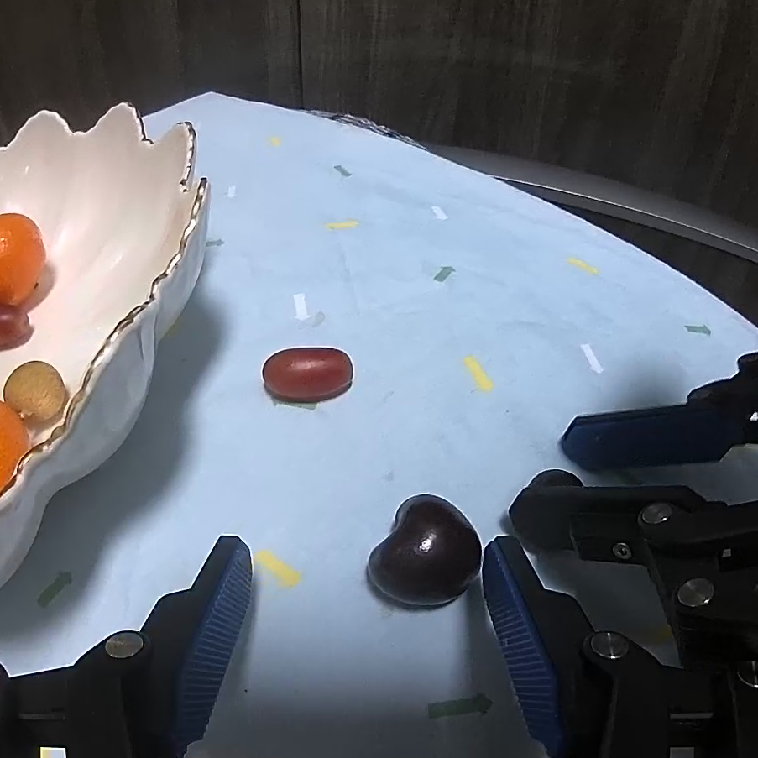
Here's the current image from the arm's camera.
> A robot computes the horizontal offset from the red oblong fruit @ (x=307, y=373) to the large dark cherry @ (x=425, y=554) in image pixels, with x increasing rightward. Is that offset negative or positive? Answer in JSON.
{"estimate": "positive"}
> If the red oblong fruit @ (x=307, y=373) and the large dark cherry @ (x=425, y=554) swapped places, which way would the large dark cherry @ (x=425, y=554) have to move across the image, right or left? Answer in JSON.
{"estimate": "left"}
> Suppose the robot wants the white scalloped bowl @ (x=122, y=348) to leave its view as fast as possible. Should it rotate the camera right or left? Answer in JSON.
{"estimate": "right"}
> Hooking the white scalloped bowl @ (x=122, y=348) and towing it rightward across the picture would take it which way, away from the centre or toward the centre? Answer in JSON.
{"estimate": "toward the centre"}
